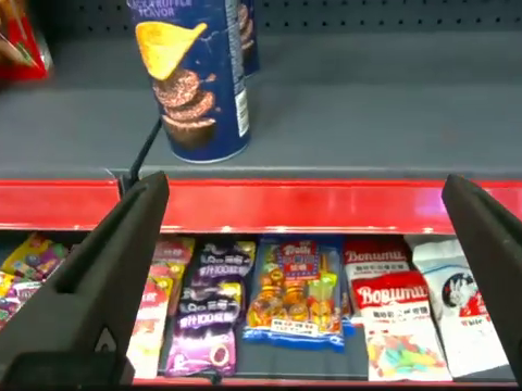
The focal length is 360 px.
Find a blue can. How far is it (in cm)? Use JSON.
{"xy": [186, 28], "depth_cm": 21.1}
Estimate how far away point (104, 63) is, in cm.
41.8
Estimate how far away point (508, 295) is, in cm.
9.0
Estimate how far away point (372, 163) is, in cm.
26.1
